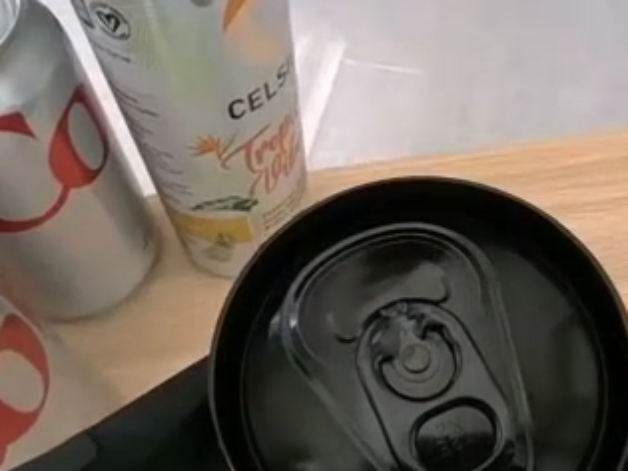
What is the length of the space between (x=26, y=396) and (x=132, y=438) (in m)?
0.107

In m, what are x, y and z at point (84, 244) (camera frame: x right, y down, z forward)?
(-0.078, 0.003, 0.224)

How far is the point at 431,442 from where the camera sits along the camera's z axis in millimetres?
81

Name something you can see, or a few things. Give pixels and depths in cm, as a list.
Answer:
- black-topped can (425, 396): 8.3 cm

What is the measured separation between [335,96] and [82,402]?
0.236 metres

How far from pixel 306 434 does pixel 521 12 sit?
1.267 feet

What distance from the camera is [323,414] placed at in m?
0.085

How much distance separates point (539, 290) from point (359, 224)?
0.027 m

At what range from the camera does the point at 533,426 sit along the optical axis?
82mm

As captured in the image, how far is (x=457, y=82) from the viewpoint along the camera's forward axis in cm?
37.8

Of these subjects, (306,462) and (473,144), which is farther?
(473,144)

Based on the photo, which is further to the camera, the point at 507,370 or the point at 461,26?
the point at 461,26

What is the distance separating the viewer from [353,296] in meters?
0.090

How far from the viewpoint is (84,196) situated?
0.692ft

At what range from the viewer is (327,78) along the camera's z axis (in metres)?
0.385

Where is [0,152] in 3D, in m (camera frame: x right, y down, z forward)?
(-0.084, -0.022, 0.178)

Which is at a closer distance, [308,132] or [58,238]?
[58,238]

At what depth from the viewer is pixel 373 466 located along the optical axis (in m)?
0.082
